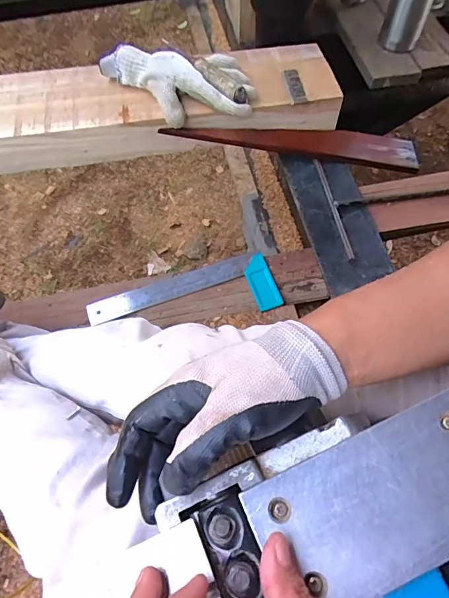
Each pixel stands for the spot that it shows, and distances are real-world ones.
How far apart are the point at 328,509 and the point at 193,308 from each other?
19.06 inches

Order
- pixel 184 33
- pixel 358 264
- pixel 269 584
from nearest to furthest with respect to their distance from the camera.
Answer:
pixel 269 584, pixel 358 264, pixel 184 33

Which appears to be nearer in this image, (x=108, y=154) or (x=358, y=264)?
(x=358, y=264)

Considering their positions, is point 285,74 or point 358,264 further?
point 285,74

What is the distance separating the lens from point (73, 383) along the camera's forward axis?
0.47 meters

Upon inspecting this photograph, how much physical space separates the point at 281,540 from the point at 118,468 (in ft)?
0.36

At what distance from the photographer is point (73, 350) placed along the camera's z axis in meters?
0.49

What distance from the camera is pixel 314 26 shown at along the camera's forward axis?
31.50 inches

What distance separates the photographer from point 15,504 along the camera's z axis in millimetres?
385

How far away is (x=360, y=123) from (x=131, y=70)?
0.74 m

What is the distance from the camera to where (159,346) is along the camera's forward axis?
16.15 inches

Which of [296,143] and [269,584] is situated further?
[296,143]

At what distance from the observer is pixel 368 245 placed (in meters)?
0.59

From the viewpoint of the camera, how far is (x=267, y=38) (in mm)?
728

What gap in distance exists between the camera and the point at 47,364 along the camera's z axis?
1.633 feet

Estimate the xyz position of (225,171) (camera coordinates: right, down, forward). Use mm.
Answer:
(5, -587, 1907)

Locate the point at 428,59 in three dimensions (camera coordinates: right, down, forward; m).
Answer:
(0.368, -0.434, 0.747)

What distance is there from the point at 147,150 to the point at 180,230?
110.9 cm

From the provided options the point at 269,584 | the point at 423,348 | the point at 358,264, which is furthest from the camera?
the point at 358,264

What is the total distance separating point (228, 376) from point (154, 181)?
1766 mm

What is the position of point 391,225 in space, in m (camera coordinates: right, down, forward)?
(0.246, -0.108, 0.607)

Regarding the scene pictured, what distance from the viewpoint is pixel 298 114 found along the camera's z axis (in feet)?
2.14

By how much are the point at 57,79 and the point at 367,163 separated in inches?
20.31
